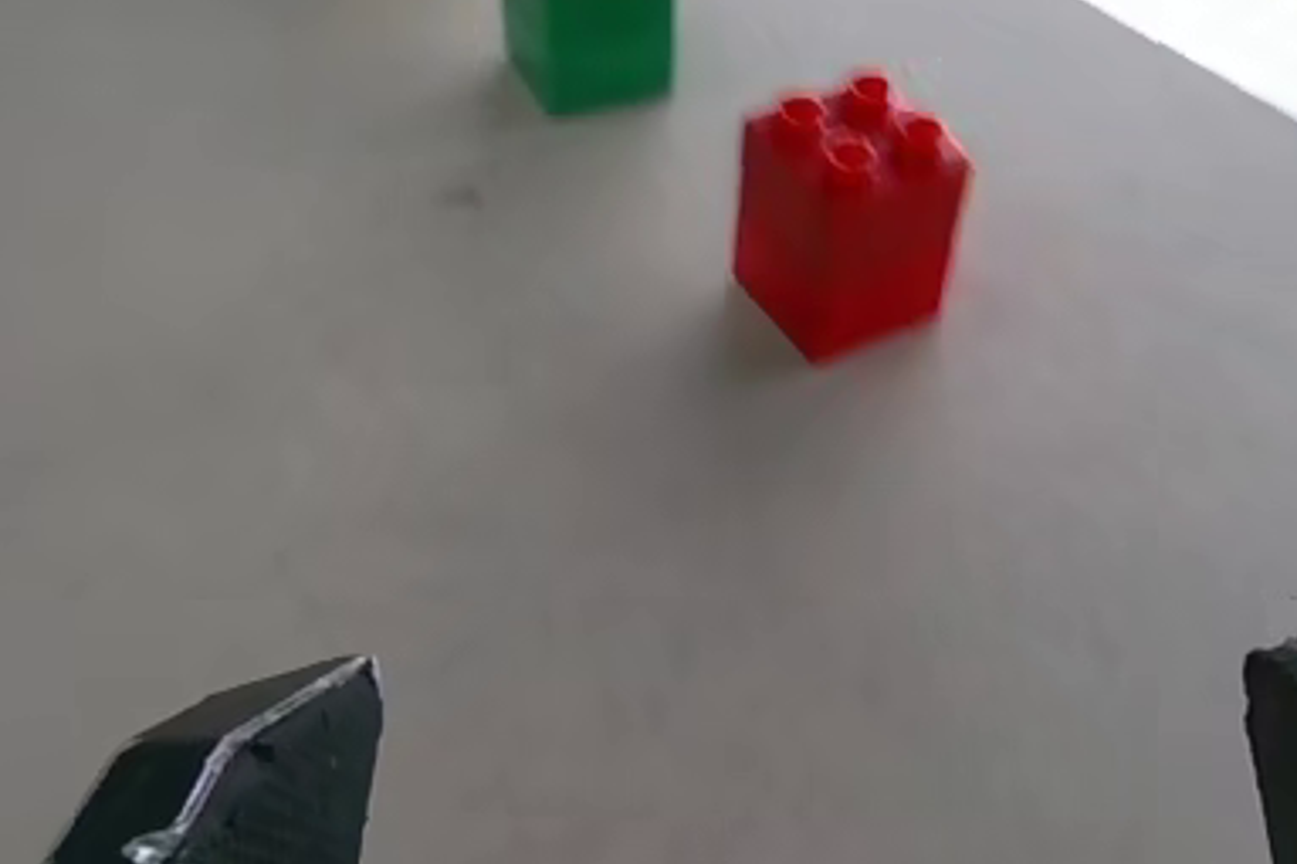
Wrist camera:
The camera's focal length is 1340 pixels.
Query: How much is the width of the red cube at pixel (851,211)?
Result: I'd say 40 millimeters.
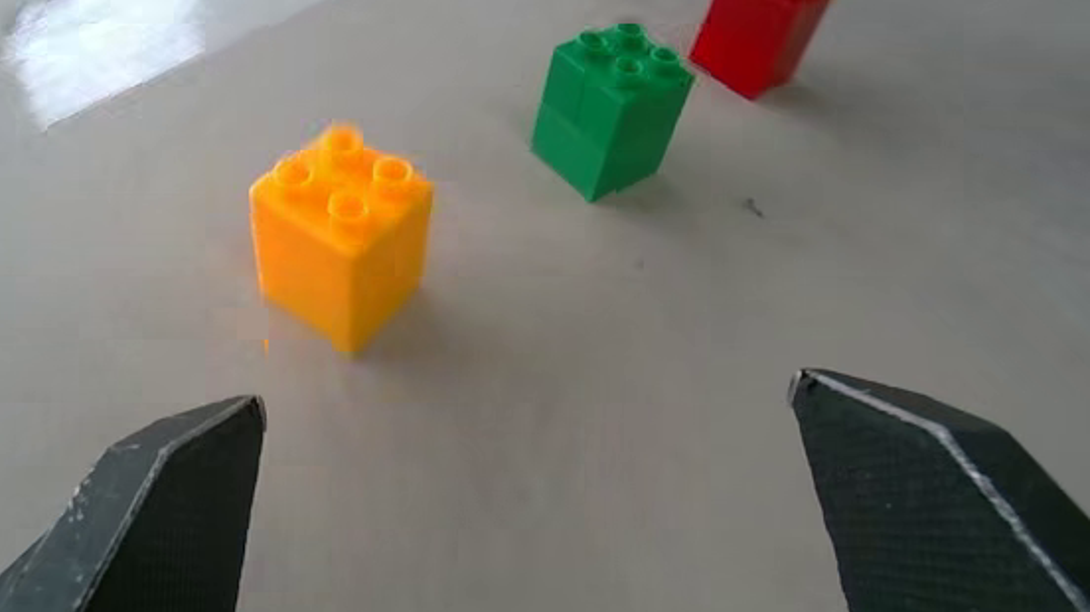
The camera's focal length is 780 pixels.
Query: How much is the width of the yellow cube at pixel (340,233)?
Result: I'd say 50 millimeters.
